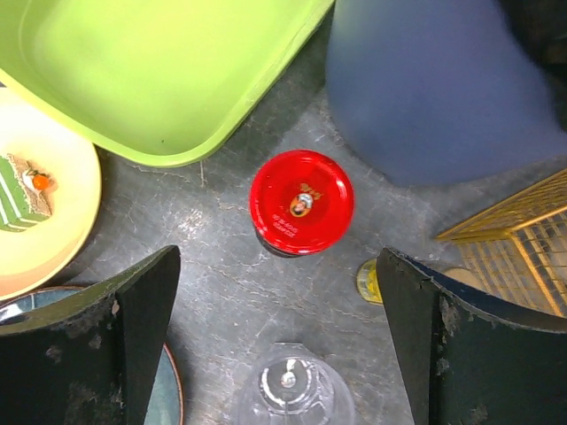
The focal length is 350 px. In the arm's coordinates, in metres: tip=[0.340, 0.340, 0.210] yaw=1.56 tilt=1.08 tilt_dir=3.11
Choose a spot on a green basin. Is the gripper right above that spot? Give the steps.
Green basin: pixel (152, 79)
Spot straight below the gripper: (267, 270)
Gap right in the picture ~ -0.121 m
Gap up in the picture ~ 0.199 m
Picture right, in the arm's axes = (cos(yaw), sin(yaw)) = (cos(1.56), sin(1.56)) = (0.011, 1.000)
Picture up, in the arm's axes = (-sin(yaw), cos(yaw)) = (-1.000, 0.011)
Move = gap right * picture right + gap up * picture up = -0.121 * (0.011, 1.000) + 0.199 * (-1.000, 0.011) = (-0.200, -0.119) m
Goal = tip + move = (0.340, 0.340) + (-0.200, -0.119) = (0.140, 0.221) m
Length of the move = sqrt((-0.200)**2 + (-0.119)**2) = 0.233 m
Lined up (within 0.02 m)? 0.233 >= 0.02, so no
